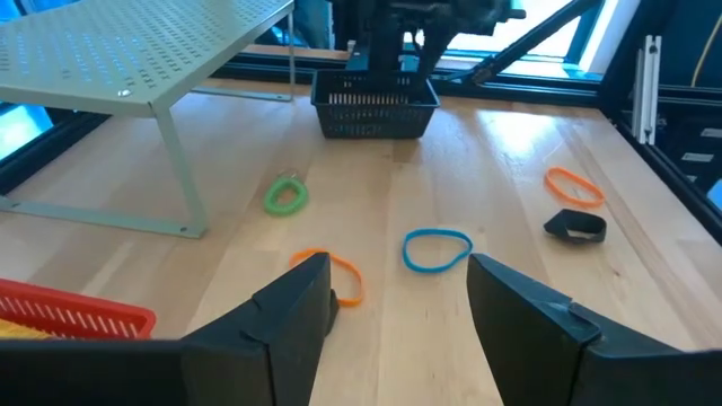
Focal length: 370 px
Keeping the red basket near (x=73, y=316) where it is, which way must the black basket near (x=367, y=105) be moved to reach it, right or left?
Options: left | right
left
Toward the red basket near (x=73, y=316): does the black basket near (x=367, y=105) go closer to the camera or farther from the camera?
Options: closer | farther
closer
If the black basket near (x=367, y=105) were slid to the red basket near (x=73, y=316), which way would it move in the image, down or up?
Options: up | down
down
